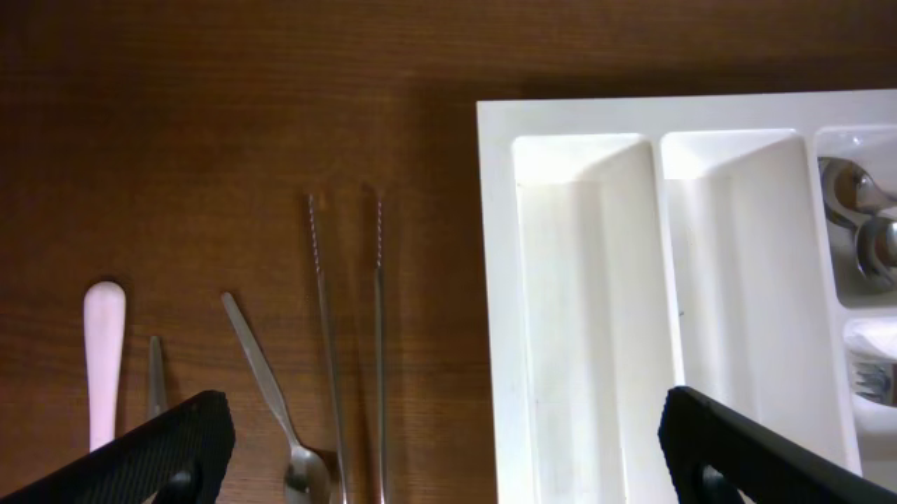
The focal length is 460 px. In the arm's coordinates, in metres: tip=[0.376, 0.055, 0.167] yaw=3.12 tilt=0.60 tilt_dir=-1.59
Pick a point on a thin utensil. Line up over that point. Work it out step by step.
Thin utensil: pixel (313, 223)
Where the gripper would land: (446, 352)
Error right in the image ≈ -0.082 m
Error up in the image ≈ 0.076 m
Image right, in the arm's axes = (cos(yaw), sin(yaw)) = (cos(3.12), sin(3.12)) = (-1.000, 0.022)
Image up, in the arm's axes = (-sin(yaw), cos(yaw)) = (-0.022, -1.000)
Move = error right * image right + error up * image up = -0.082 * (-1.000, 0.022) + 0.076 * (-0.022, -1.000) = (0.080, -0.078) m
New position = tip + move = (0.376, 0.055) + (0.080, -0.078) = (0.456, -0.023) m
Distance to move = sqrt(0.080^2 + (-0.078)^2) = 0.112 m
Lined up before moving (within 0.02 m)? 0.112 >= 0.02, so no
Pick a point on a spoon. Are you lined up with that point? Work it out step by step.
Spoon: pixel (313, 483)
Where the gripper would land: (446, 352)
Error right in the image ≈ -0.074 m
Error up in the image ≈ -0.074 m
Image right, in the arm's axes = (cos(yaw), sin(yaw)) = (cos(3.12), sin(3.12)) = (-1.000, 0.022)
Image up, in the arm's axes = (-sin(yaw), cos(yaw)) = (-0.022, -1.000)
Move = error right * image right + error up * image up = -0.074 * (-1.000, 0.022) + (-0.074) * (-0.022, -1.000) = (0.076, 0.072) m
New position = tip + move = (0.376, 0.055) + (0.076, 0.072) = (0.452, 0.127) m
Distance to move = sqrt(0.076^2 + 0.072^2) = 0.105 m
Lined up (within 0.02 m)? 0.105 >= 0.02, so no
